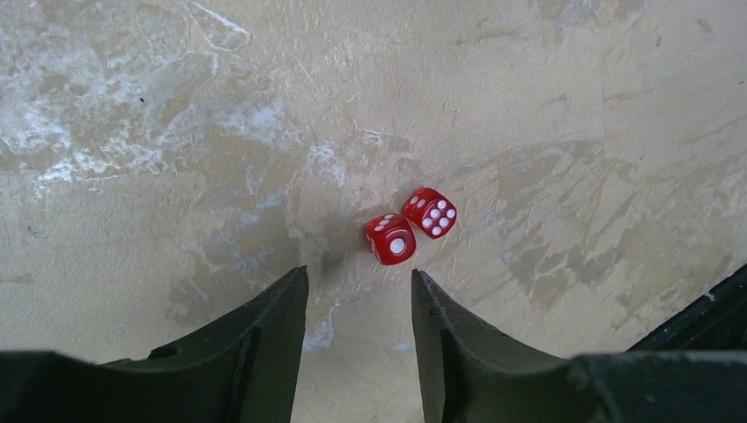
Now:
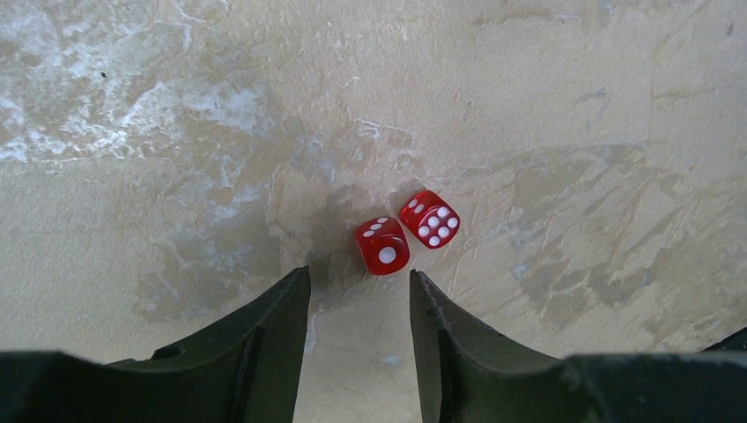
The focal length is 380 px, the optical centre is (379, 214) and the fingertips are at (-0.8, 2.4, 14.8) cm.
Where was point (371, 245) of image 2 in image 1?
[381, 238]
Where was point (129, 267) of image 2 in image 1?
[163, 274]
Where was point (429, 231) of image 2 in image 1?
[431, 222]
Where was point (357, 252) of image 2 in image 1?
[367, 247]
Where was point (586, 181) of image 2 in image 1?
[557, 174]
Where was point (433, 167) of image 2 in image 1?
[429, 168]
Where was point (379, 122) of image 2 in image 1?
[381, 131]
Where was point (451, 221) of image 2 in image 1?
[449, 212]
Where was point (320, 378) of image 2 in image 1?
[338, 370]
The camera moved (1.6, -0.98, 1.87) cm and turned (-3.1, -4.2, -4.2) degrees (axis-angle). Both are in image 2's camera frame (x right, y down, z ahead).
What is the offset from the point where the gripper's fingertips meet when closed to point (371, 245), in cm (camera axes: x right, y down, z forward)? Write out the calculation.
Match in image 1: (381, 238)
Lens distortion: small
Without the rotation = (381, 238) rotated by (3.1, 4.2, 4.2) degrees = (408, 219)
Disparity in x = 408 − 371 = 37 px
Pixels from centre = 408 − 379 = 29 px
Depth = (focal length × move right − pixels from centre × move ahead) ÷ disparity = (380 × 1.6 − 29 × 1.87) ÷ 37 = (608 − 54.23) ÷ 37 = 553.77 ÷ 37 = 15.0 cm
Right of the camera = (x − centre x) × depth ÷ focal length = (371 − 379) × 15.0 ÷ 380 = -0.3 cm
Down from the camera = (y − centre y) × depth ÷ focal length = (245 − 214) × 15.0 ÷ 380 = 1.2 cm
From the fingertips = (right, down, depth) − fingertips = (-0.3, 1.2, 15.0) − (-0.8, 2.4, 14.8) = (0.5, -1.2, 0.2) cm
Between the fingers? maybe
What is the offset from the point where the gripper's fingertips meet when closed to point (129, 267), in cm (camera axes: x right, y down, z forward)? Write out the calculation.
Match in image 1: (163, 274)
Lens distortion: small
Without the rotation = (163, 274) rotated by (3.1, 4.2, 4.2) degrees = (197, 237)
Disparity in x = 197 − 129 = 68 px
Pixels from centre = 197 − 379 = -182 px
Depth = (focal length × move right − pixels from centre × move ahead) ÷ disparity = (380 × 1.6 − (-182) × 1.87) ÷ 68 = (608 − (-340.34)) ÷ 68 = 948.34 ÷ 68 = 13.9 cm
Right of the camera ≈ -9.3 cm
Down from the camera ≈ 1.9 cm
From the fingertips = (right, down, depth) − fingertips = (-9.3, 1.9, 13.9) − (-0.8, 2.4, 14.8) = (-8.5, -0.5, -0.9) cm
Between the fingers? no
